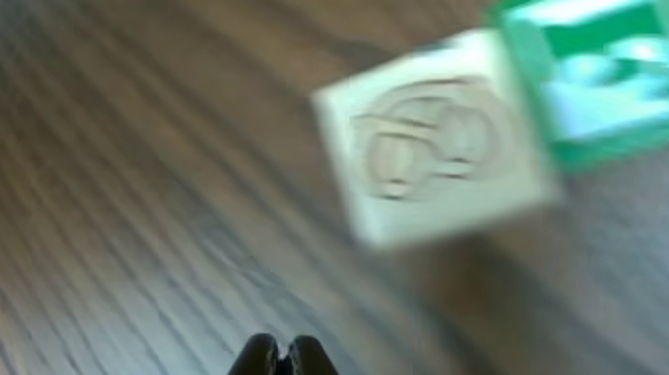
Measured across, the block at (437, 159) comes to 0.03 m.
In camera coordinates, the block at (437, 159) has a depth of 0.10 m.
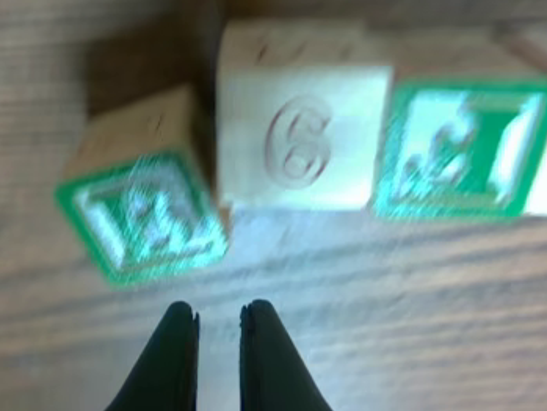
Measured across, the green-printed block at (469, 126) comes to 0.03 m.
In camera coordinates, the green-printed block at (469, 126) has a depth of 0.09 m.
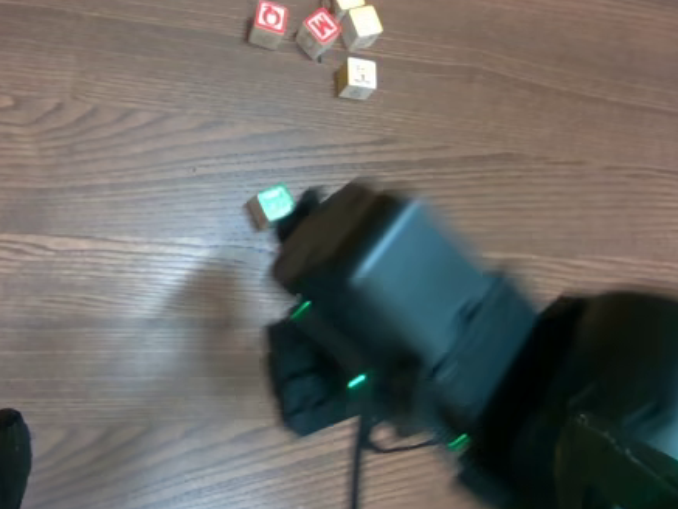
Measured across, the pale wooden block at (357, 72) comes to 0.04 m.
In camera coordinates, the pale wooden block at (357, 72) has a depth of 0.50 m.
